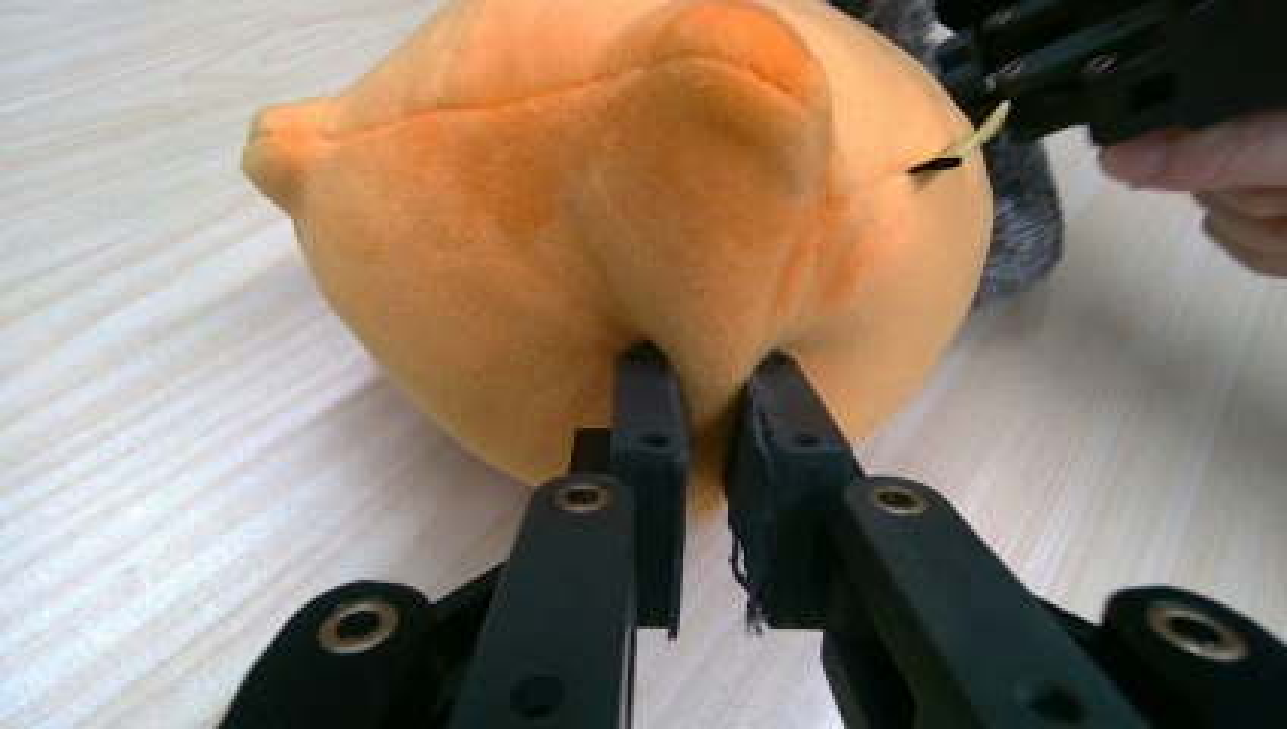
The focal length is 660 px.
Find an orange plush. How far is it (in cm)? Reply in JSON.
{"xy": [602, 177], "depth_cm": 8.4}
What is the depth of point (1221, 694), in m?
0.049
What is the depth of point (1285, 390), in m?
0.258
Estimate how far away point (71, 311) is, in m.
0.162
